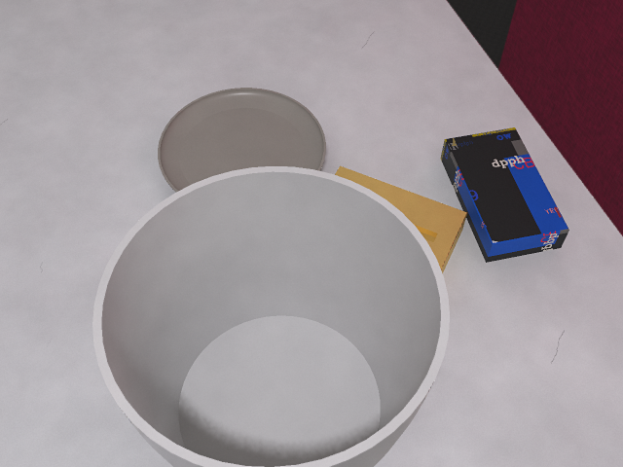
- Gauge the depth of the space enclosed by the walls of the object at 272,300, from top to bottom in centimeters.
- Around 13.3 centimetres
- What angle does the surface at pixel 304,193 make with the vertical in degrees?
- Around 4 degrees
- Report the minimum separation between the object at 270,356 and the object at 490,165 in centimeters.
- Around 11.5 centimetres
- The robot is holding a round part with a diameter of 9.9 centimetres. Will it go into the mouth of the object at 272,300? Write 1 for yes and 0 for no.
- 1
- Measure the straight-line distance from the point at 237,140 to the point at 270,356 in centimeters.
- Around 20.7 centimetres
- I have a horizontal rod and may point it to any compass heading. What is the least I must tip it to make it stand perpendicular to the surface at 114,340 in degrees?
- Around 6 degrees
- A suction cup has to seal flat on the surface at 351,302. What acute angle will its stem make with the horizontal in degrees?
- Around 11 degrees
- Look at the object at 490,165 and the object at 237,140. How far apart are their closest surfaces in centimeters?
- Around 9.6 centimetres
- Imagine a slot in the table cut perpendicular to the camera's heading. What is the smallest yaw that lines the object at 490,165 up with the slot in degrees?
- Around 77 degrees
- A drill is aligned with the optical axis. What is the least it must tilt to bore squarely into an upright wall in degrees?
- Around 54 degrees
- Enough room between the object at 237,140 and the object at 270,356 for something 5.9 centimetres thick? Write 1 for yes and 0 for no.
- 1
